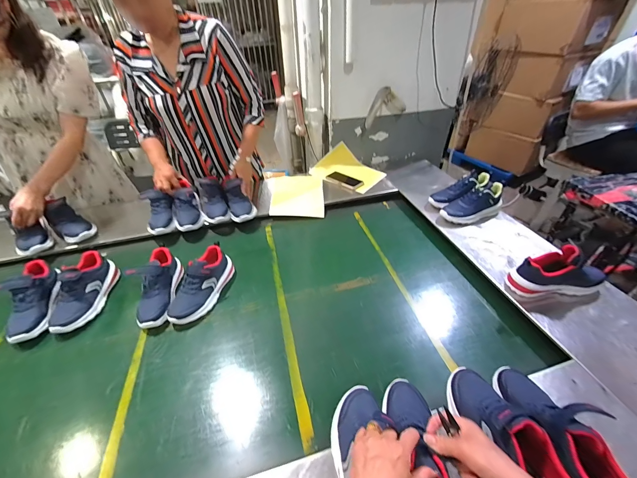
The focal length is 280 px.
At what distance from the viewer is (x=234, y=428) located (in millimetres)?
530

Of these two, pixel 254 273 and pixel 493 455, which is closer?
pixel 493 455

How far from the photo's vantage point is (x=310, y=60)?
3.390 feet

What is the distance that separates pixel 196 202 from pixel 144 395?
627 mm

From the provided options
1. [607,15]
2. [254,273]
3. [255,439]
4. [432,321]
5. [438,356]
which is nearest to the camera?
[255,439]

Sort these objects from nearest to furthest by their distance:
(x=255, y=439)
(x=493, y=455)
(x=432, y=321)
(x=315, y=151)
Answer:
1. (x=493, y=455)
2. (x=255, y=439)
3. (x=432, y=321)
4. (x=315, y=151)

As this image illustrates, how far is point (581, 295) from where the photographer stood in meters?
0.685

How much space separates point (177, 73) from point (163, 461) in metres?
1.026

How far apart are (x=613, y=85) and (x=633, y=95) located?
8.5 centimetres

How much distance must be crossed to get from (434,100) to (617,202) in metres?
0.721

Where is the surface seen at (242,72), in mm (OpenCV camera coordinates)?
(-265, -582, 968)

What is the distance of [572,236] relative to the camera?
1.624 meters

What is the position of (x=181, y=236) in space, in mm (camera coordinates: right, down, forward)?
(-480, -9, 973)

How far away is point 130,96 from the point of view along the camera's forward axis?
96.4cm

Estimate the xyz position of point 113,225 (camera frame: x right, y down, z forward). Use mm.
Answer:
(-847, -57, 1147)

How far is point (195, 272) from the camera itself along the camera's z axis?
719 millimetres

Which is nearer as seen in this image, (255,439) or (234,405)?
(255,439)

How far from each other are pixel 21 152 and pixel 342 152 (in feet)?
3.781

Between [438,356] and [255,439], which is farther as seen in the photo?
[438,356]

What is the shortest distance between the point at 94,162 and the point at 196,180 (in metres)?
0.379

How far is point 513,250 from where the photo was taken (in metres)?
0.808

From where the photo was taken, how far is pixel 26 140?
3.000 feet

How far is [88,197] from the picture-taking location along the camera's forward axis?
42.02 inches
